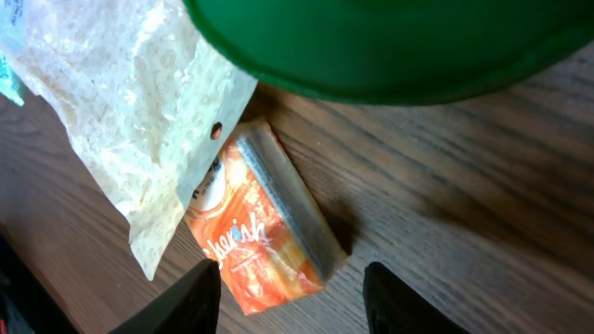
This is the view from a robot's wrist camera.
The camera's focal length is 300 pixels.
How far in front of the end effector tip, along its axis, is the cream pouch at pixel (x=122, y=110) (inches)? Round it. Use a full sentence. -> Along the gripper's pointing direction, the cream pouch at pixel (x=122, y=110) lies ahead of the fingertips by 3in.
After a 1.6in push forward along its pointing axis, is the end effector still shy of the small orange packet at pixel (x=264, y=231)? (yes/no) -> no
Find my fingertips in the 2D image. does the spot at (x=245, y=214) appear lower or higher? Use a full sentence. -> The spot at (x=245, y=214) is higher in the 2D image.
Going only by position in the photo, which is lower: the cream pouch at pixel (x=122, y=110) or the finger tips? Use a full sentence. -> The finger tips are lower in the photo.
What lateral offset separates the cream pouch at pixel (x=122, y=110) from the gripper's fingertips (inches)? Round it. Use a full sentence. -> For the fingers to line up with the cream pouch at pixel (x=122, y=110), the hand should shift 3in to the left.
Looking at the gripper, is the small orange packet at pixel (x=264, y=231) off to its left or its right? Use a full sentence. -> To center on the small orange packet at pixel (x=264, y=231), the arm must translate left.
